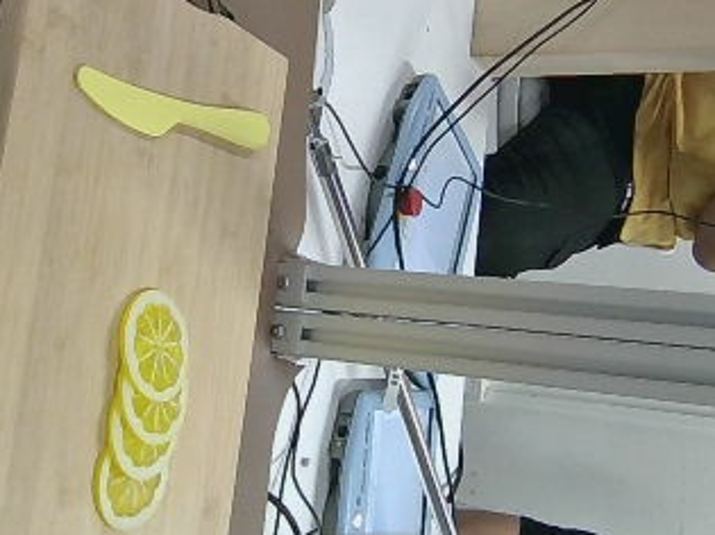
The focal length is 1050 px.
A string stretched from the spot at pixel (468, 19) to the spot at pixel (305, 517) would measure 67.4 cm.
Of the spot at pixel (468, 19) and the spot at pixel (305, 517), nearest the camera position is the spot at pixel (305, 517).
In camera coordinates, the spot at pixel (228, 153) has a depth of 61.5 cm.
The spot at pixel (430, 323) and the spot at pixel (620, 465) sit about 198.9 cm from each other.
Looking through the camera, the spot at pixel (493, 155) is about 158.9 cm away.
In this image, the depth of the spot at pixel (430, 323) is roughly 65.7 cm.
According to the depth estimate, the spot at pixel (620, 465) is 251.5 cm from the camera.
